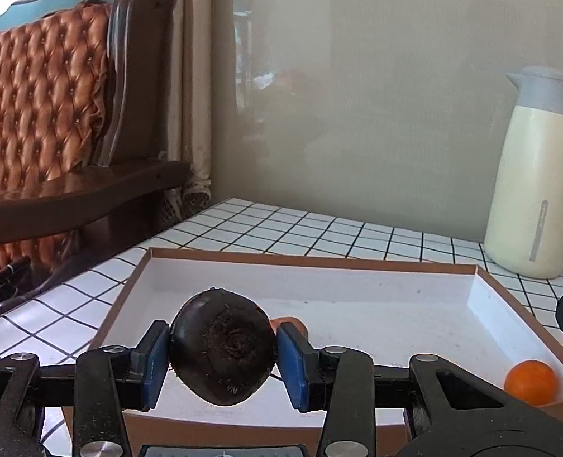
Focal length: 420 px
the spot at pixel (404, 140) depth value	0.641 m
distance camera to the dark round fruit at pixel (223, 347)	0.134 m
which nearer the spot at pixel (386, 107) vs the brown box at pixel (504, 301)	The brown box at pixel (504, 301)
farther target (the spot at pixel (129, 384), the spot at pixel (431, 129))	The spot at pixel (431, 129)
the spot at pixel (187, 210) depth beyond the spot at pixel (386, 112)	0.113 m
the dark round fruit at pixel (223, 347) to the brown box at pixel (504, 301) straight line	0.311 m
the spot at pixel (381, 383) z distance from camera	0.095 m
